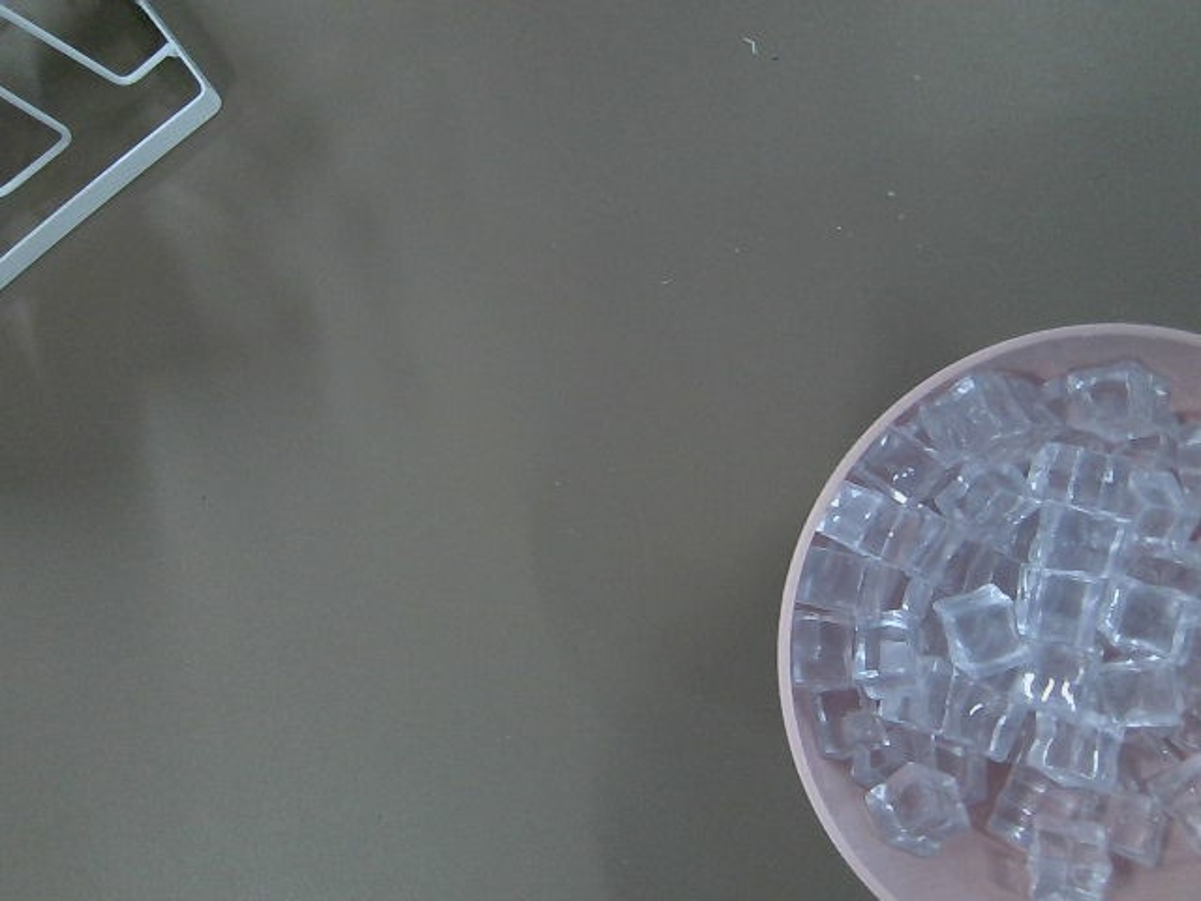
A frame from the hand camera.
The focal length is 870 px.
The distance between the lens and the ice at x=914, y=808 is 294 millimeters.
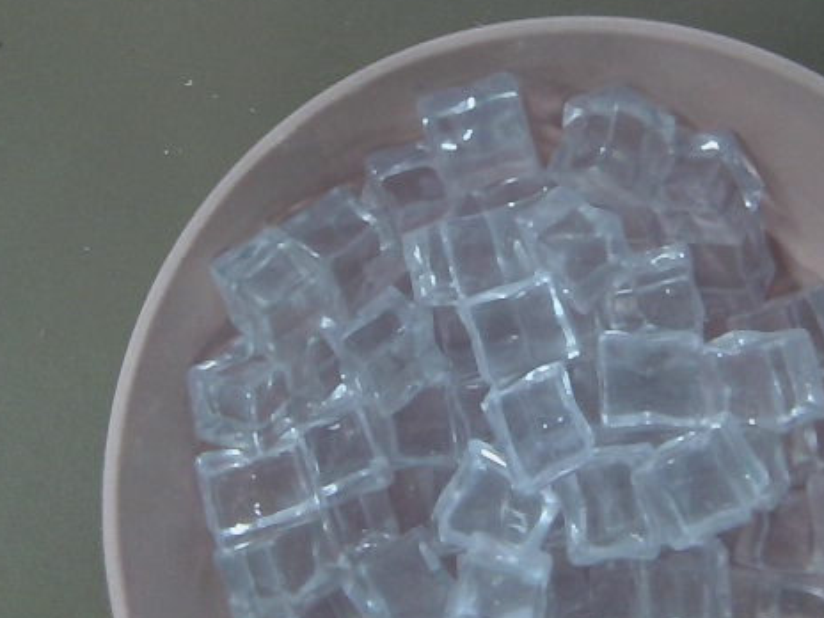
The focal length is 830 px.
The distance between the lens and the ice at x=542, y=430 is 202 millimeters.
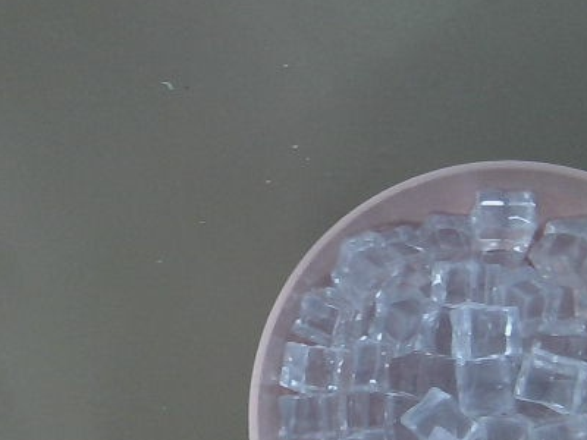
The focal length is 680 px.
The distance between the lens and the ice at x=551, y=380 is 287 millimeters.
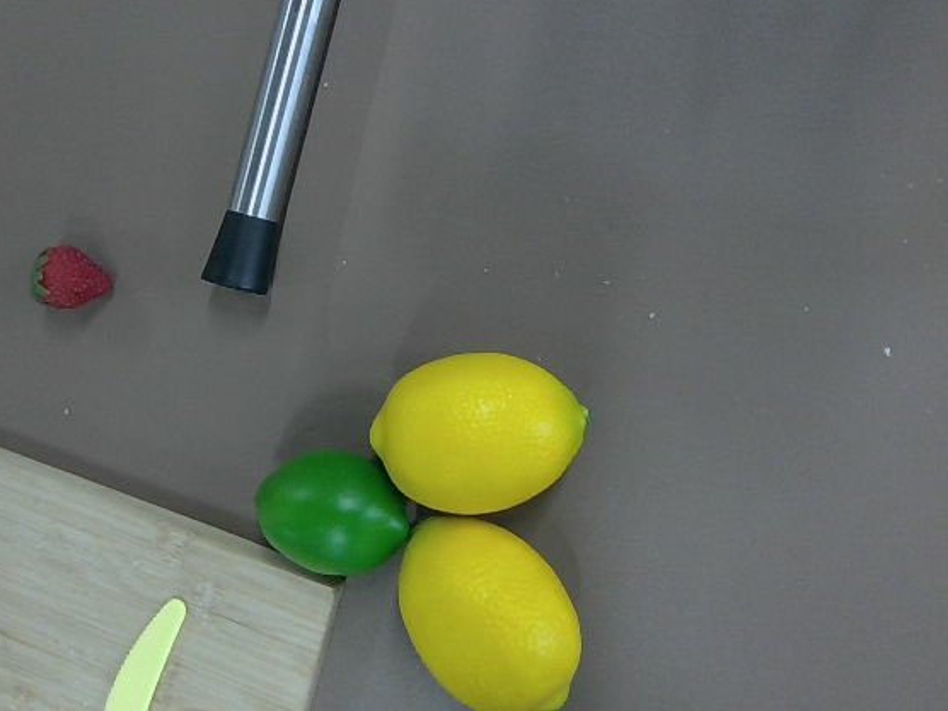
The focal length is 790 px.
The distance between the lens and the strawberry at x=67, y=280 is 388 millimeters.
